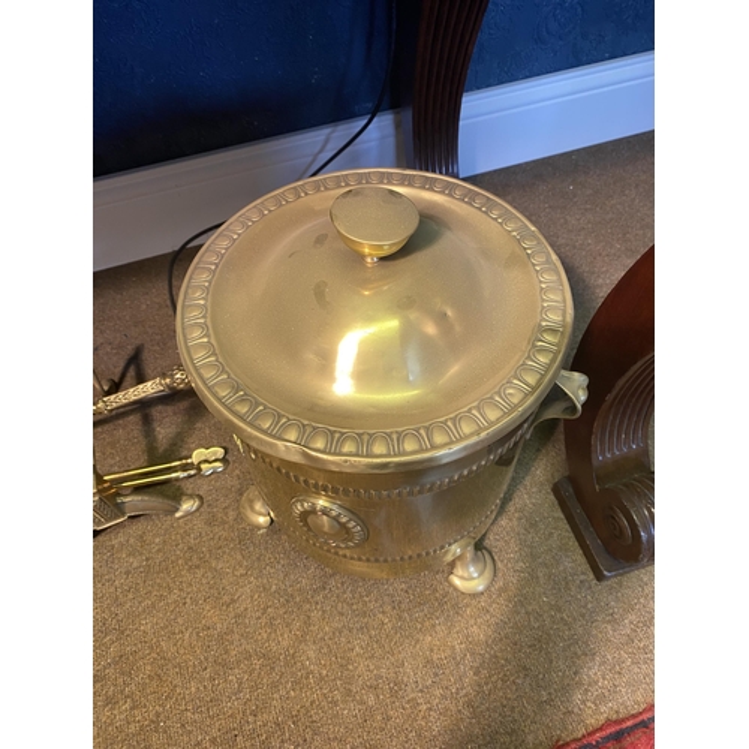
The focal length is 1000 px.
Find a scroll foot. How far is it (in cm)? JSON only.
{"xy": [472, 571], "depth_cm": 109.6}
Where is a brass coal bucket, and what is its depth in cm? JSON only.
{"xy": [381, 361], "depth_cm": 84.7}
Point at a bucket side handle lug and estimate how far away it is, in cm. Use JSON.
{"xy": [563, 397], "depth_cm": 95.4}
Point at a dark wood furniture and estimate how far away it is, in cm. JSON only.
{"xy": [614, 430], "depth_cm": 106.1}
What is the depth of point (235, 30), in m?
1.220
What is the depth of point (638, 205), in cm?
148.8
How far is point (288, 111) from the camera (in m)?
1.351
